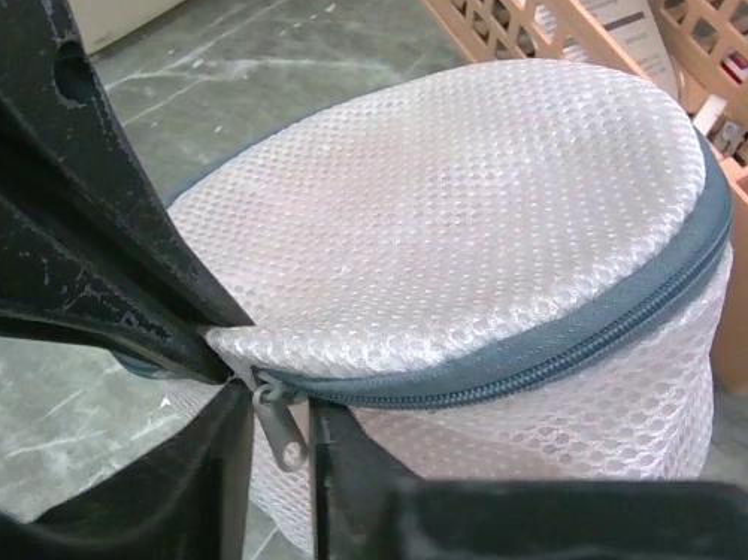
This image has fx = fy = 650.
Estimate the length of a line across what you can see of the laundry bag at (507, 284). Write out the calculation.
True size ≈ 10.6 cm
Opposite edges: (210, 344), (727, 241)
Apparent size = √((727 - 210)² + (344 - 241)²) = 527 px
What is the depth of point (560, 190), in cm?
14.8
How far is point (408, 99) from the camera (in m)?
0.196
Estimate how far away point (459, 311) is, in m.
0.126
